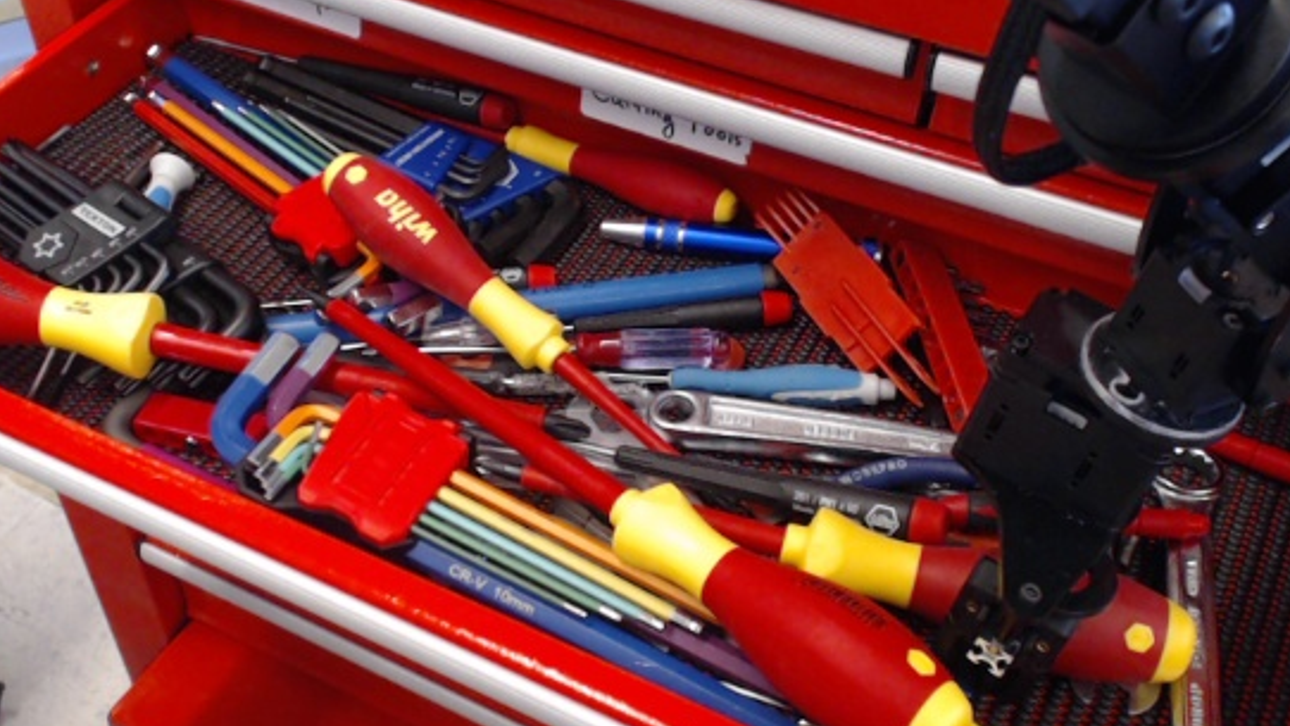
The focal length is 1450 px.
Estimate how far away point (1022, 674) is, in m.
0.382
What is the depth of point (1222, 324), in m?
0.317
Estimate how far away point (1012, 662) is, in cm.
38.2
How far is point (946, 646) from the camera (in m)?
0.395
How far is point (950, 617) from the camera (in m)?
0.384
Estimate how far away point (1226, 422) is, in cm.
34.2
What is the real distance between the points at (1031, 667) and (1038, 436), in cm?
6.2
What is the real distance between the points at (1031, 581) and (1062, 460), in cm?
3.2
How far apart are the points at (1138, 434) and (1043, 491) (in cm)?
4.1
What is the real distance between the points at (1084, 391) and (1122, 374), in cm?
1.0
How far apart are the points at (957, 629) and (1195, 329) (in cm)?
10.6
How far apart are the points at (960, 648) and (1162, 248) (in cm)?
13.2
